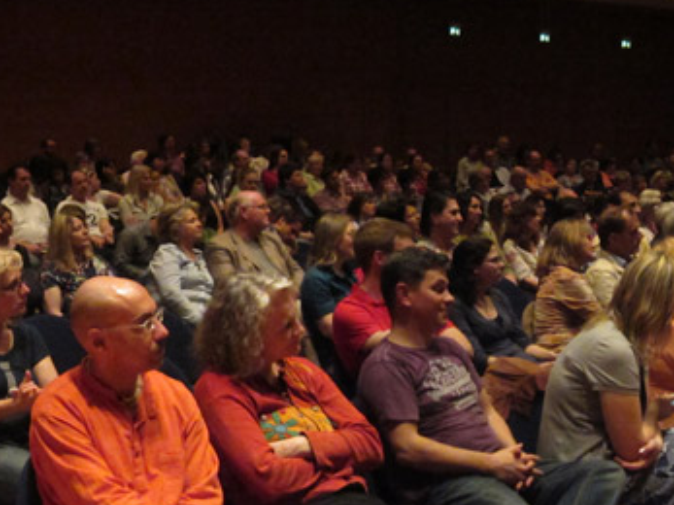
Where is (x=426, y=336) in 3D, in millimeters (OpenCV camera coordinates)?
(218, 207, 3871)

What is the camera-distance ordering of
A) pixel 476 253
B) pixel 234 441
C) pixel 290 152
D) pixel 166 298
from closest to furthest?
pixel 234 441, pixel 476 253, pixel 166 298, pixel 290 152

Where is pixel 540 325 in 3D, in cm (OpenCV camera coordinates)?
(70, 25, 544)

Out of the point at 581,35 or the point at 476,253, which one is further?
the point at 581,35

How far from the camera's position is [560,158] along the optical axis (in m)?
16.8

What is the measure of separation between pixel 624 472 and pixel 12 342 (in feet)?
5.47

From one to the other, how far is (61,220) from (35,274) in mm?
260

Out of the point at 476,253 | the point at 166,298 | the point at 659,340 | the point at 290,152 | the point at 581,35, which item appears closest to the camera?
the point at 659,340

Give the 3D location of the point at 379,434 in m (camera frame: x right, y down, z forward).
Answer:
(0.10, 0.43, 3.77)

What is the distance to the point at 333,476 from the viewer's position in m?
3.57

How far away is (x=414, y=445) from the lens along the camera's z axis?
369 cm

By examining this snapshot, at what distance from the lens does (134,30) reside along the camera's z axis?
1546 centimetres

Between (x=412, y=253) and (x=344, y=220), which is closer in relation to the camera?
(x=412, y=253)

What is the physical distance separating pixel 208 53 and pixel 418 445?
1262 centimetres

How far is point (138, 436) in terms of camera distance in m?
3.39

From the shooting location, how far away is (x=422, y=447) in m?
3.69

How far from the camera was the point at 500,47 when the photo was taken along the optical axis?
1837cm

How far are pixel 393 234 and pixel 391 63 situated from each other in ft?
41.5

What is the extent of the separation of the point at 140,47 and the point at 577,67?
606 cm

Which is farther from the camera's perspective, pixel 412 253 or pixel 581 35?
pixel 581 35

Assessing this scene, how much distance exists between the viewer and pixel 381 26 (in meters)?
17.3

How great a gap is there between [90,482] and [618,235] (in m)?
3.51

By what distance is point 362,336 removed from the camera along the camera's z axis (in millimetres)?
4707
